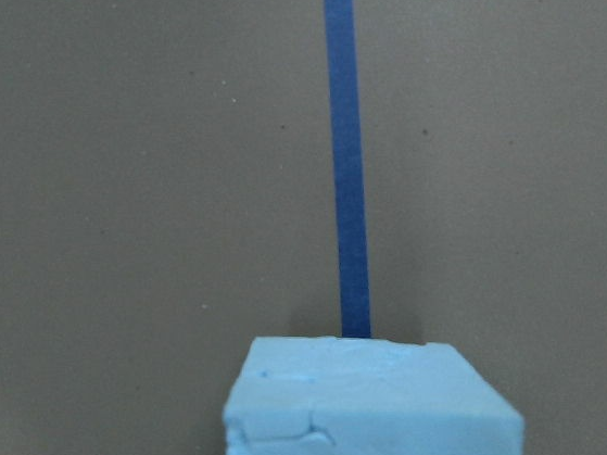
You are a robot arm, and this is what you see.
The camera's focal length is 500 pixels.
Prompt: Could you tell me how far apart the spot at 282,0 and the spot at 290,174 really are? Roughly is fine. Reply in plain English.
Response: Estimated: 6 cm.

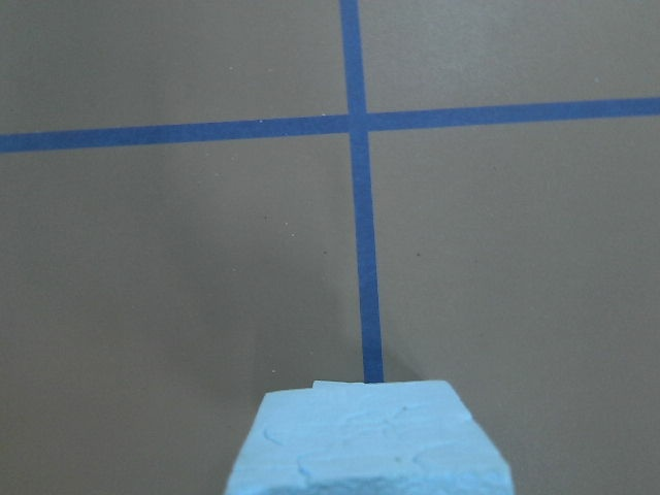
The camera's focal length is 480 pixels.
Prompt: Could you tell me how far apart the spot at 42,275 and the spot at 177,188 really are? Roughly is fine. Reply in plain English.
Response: Estimated: 8 cm.

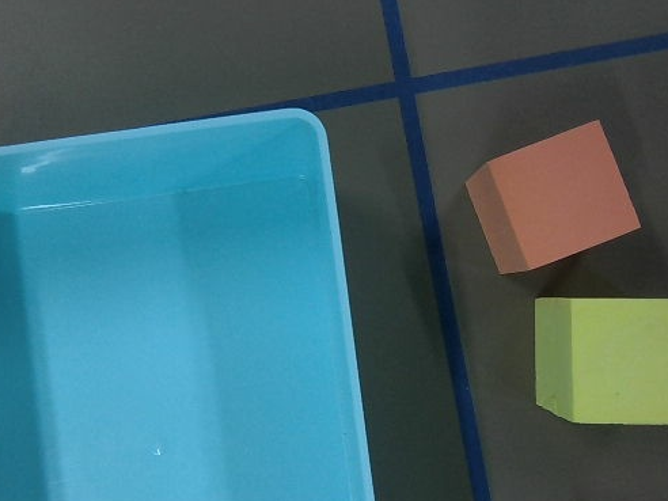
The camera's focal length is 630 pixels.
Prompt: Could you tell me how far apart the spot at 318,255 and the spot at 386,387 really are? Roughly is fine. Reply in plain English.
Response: Estimated: 9 cm.

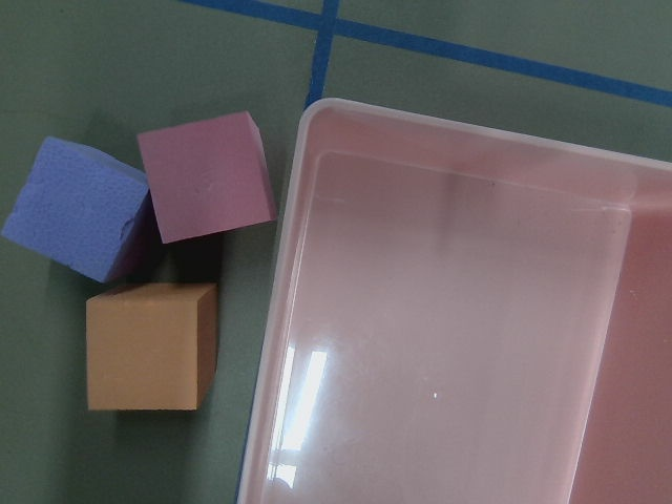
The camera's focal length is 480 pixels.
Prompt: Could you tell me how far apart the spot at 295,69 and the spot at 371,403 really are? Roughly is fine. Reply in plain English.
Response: Estimated: 22 cm.

